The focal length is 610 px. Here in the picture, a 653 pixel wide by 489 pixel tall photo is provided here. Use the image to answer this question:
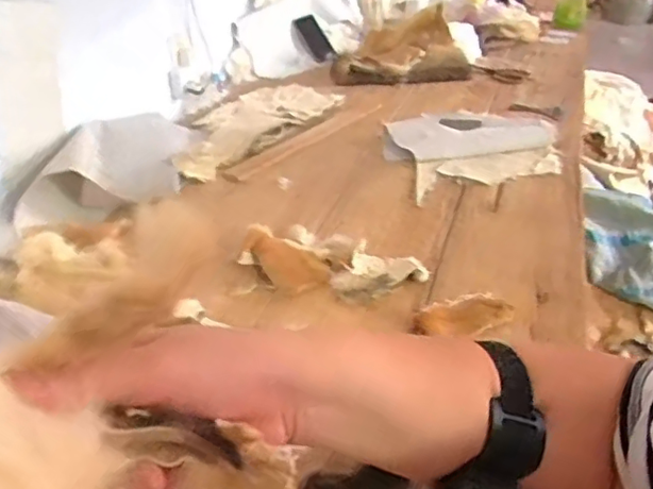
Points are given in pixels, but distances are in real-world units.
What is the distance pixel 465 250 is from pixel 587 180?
1.13m

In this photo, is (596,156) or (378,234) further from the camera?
(596,156)

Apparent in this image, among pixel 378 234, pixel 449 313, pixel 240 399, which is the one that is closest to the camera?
pixel 240 399

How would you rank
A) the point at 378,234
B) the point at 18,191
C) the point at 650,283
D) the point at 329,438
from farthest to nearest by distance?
the point at 650,283
the point at 18,191
the point at 378,234
the point at 329,438

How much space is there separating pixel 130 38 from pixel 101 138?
29.7 centimetres

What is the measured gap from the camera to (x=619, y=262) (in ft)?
5.92

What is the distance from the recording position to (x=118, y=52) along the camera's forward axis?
51.93 inches

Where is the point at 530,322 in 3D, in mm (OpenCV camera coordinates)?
(258, 99, 772)

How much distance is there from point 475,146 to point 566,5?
890 millimetres

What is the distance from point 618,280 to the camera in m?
1.78

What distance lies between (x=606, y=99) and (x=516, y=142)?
965 millimetres

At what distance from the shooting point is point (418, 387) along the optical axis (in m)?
0.32

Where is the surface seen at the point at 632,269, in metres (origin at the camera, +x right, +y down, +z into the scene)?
(0.885, 0.072, 1.762)

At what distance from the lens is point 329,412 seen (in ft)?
1.00

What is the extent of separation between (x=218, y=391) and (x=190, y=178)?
89.6cm

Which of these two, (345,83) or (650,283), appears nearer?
(345,83)

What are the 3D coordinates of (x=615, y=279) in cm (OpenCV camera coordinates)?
(84.6, 10.1, 178.3)

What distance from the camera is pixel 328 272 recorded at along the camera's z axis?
2.818 feet

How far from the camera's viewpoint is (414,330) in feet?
2.47

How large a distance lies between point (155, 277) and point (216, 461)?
0.290ft

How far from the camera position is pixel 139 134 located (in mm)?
1211

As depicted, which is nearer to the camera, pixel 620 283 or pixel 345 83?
pixel 345 83

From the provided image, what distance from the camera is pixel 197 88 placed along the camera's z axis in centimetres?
142.6
